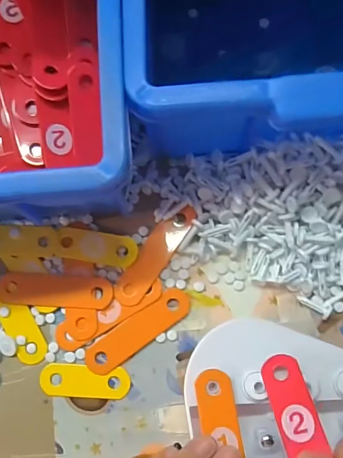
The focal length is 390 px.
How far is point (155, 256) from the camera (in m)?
0.28
